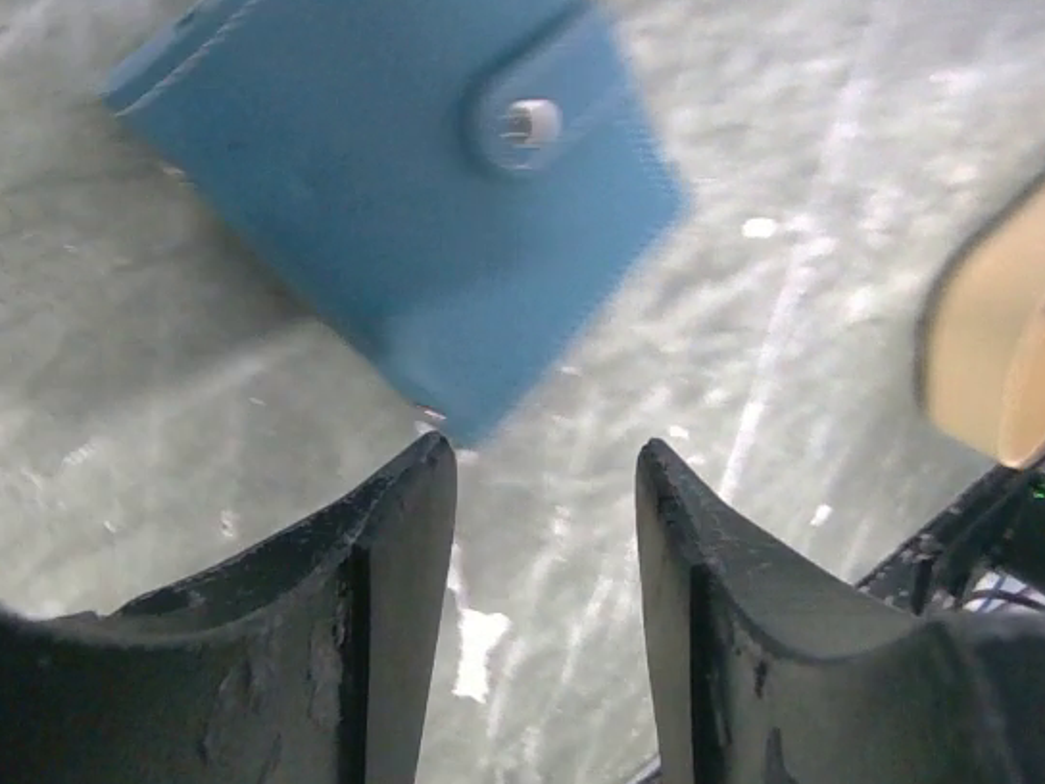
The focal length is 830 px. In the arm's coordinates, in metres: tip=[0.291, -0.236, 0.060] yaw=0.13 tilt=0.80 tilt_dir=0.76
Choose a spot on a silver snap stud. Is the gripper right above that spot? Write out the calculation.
Silver snap stud: pixel (534, 114)
Going straight down, the gripper lands at: (441, 376)
Error right in the image ≈ 0.023 m
Error up in the image ≈ 0.051 m
Image right, in the arm's axes = (cos(yaw), sin(yaw)) = (cos(0.13), sin(0.13)) = (0.992, 0.130)
Image up, in the arm's axes = (-sin(yaw), cos(yaw)) = (-0.130, 0.992)
Move = error right × image right + error up × image up = 0.023 × (0.992, 0.130) + 0.051 × (-0.130, 0.992) = (0.016, 0.054) m
New position = tip + move = (0.291, -0.236) + (0.016, 0.054) = (0.307, -0.182) m
Length of the move = √(0.016² + 0.054²) = 0.056 m
Lined up (within 0.02 m)? 0.056 ≥ 0.02, so no
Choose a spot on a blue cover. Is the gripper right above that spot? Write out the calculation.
Blue cover: pixel (325, 89)
Going straight down, the gripper lands at: (441, 376)
Error right in the image ≈ -0.018 m
Error up in the image ≈ 0.060 m
Image right, in the arm's axes = (cos(yaw), sin(yaw)) = (cos(0.13), sin(0.13)) = (0.992, 0.130)
Image up, in the arm's axes = (-sin(yaw), cos(yaw)) = (-0.130, 0.992)
Move = error right × image right + error up × image up = -0.018 × (0.992, 0.130) + 0.060 × (-0.130, 0.992) = (-0.026, 0.057) m
New position = tip + move = (0.291, -0.236) + (-0.026, 0.057) = (0.265, -0.179) m
Length of the move = √((-0.026)² + 0.057²) = 0.063 m
Lined up (within 0.02 m)? 0.063 ≥ 0.02, so no
